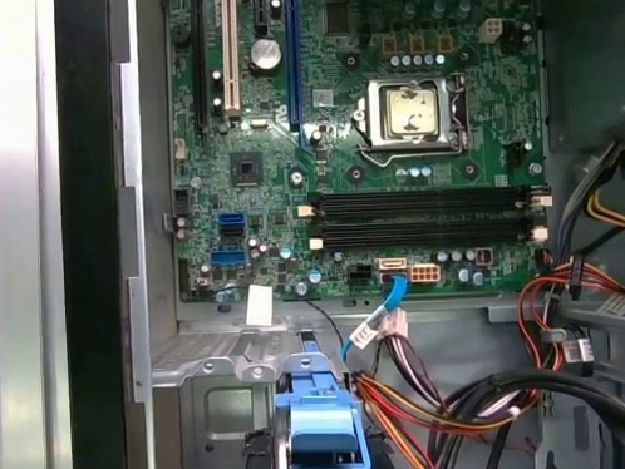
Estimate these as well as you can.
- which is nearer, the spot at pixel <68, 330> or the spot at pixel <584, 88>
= spot at pixel <68, 330>
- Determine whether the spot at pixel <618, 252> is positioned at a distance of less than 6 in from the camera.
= No.
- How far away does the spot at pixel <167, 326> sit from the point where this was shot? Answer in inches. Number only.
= 12
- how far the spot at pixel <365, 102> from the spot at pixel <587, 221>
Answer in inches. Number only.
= 7
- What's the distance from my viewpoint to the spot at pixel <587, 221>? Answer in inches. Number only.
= 14
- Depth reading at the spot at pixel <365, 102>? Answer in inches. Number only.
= 13
